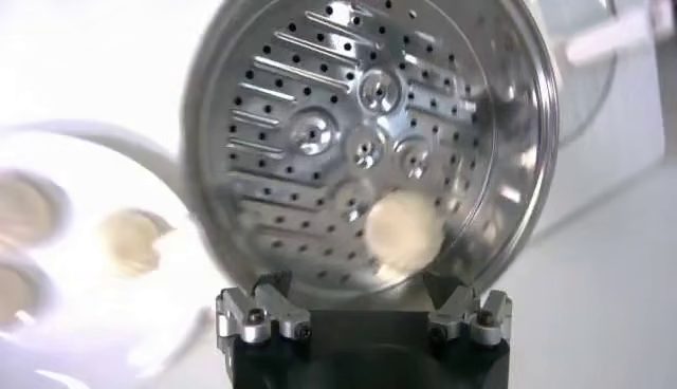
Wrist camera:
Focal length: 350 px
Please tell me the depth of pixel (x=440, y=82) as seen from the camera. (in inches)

~13.3 inches

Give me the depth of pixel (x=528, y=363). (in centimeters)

~63.5 centimeters

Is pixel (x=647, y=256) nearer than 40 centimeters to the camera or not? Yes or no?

no

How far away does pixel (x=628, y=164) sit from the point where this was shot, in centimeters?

~62.7 centimeters

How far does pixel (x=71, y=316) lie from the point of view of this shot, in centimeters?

~40.8 centimeters

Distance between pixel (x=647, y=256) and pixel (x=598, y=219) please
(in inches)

~6.3 inches

